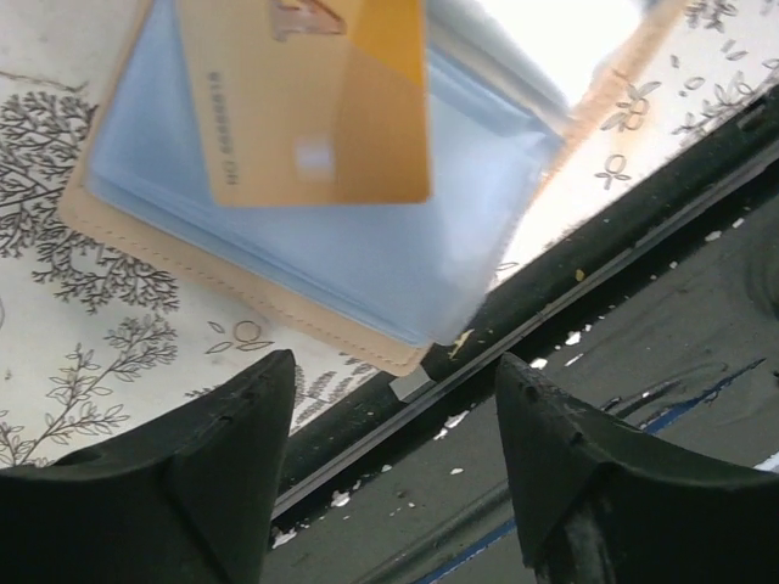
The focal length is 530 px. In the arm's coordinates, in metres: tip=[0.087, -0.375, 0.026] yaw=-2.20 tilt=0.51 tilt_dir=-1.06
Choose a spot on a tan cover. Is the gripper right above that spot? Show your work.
Tan cover: at (90, 215)
Going straight down, the gripper lands at: (381, 339)
Error right in the image ≈ -0.074 m
Error up in the image ≈ 0.042 m
Image right, in the arm's axes = (cos(yaw), sin(yaw)) = (cos(-2.20), sin(-2.20)) = (-0.589, -0.808)
Image up, in the arm's axes = (-sin(yaw), cos(yaw)) = (0.808, -0.589)
Move = error right · image right + error up · image up = -0.074 · (-0.589, -0.808) + 0.042 · (0.808, -0.589) = (0.078, 0.035) m
Target = tip + move = (0.087, -0.375) + (0.078, 0.035) = (0.165, -0.340) m
Length of the move = √(0.078² + 0.035²) = 0.085 m
Lined up (within 0.02 m)? 0.085 ≥ 0.02, so no
